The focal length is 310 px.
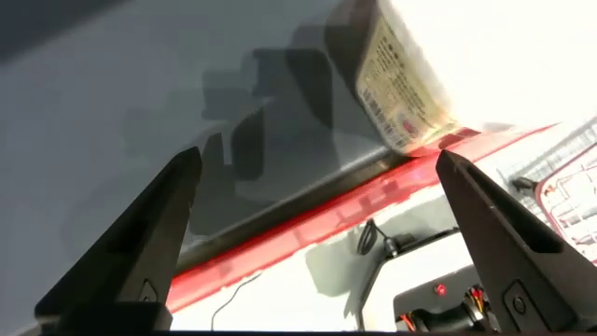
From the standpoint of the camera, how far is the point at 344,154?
0.477ft

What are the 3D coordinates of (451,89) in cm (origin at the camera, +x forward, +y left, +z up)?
(7.2, -3.7, 2.0)

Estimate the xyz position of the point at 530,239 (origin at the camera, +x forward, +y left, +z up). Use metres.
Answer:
(0.085, -0.066, -0.018)

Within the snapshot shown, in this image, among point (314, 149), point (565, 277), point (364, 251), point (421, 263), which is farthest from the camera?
point (364, 251)

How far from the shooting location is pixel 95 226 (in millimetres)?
148

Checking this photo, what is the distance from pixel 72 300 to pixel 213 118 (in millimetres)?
102

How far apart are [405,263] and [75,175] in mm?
871

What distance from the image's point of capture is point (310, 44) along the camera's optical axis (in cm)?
15.2

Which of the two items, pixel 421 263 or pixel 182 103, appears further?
pixel 421 263

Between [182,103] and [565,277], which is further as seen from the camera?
[182,103]

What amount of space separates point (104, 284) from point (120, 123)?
109 millimetres

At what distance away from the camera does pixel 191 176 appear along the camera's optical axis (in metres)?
0.12

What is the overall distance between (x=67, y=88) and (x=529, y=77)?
0.647 feet

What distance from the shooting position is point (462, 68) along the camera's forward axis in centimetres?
7.1

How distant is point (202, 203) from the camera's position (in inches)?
5.81

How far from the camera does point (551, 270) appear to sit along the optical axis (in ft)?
0.24

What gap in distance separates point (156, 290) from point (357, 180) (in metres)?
0.10

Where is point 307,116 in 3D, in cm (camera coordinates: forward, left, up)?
(14.9, -0.4, 2.9)

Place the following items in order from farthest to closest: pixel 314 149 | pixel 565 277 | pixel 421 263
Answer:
pixel 421 263 > pixel 314 149 > pixel 565 277

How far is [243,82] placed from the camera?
15.1cm

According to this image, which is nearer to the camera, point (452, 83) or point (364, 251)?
point (452, 83)

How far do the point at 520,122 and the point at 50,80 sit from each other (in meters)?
0.21

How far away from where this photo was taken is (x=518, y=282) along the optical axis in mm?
80
